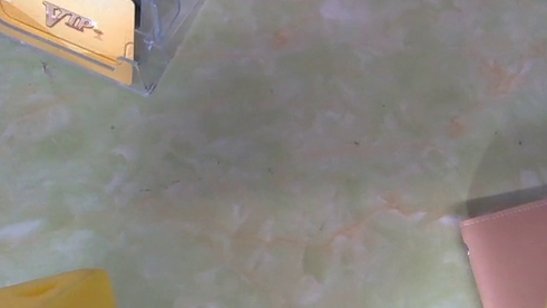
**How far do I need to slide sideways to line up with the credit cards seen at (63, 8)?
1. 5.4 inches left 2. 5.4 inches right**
1. 5.4 inches left

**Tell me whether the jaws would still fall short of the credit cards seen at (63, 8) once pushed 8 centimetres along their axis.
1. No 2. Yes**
2. Yes

